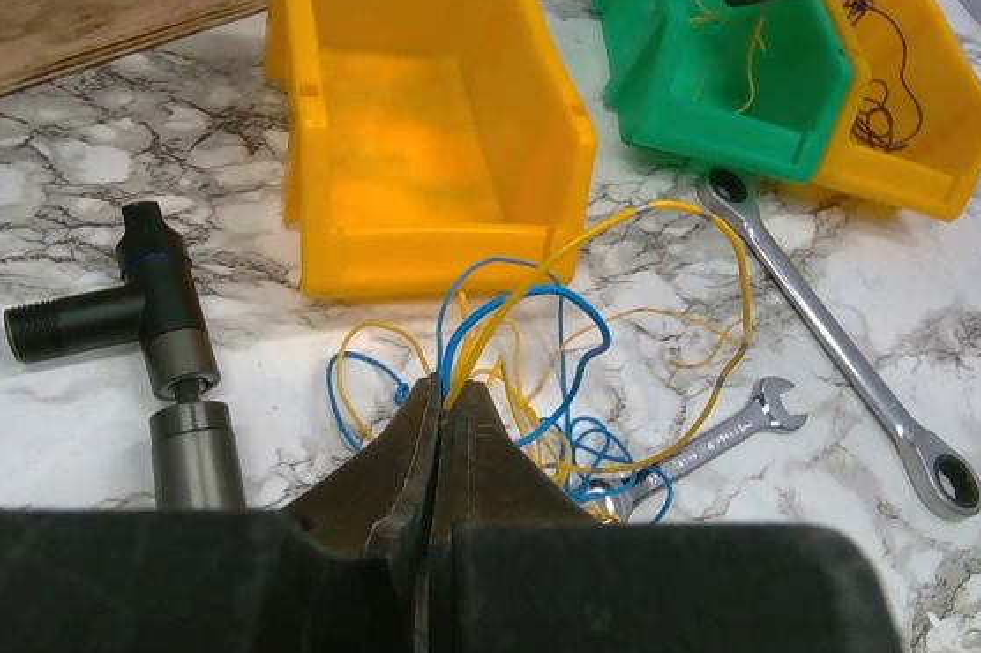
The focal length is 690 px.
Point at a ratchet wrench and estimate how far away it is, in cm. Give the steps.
Pixel: (844, 353)
Opposite edges: (704, 178), (971, 516)
Size in the image = √((971 − 704)² + (516 − 178)²) = 431 px
Physical size ≈ 22.5 cm
Distance = focal length × physical size / size in the image = 690 × 22.5 / 431 = 36.0 cm
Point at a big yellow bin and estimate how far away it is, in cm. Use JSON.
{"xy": [445, 258], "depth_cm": 28.5}
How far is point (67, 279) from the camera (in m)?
0.266
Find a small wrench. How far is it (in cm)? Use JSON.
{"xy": [717, 436], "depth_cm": 32.8}
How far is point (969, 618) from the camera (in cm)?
32.6
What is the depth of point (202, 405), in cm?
23.2
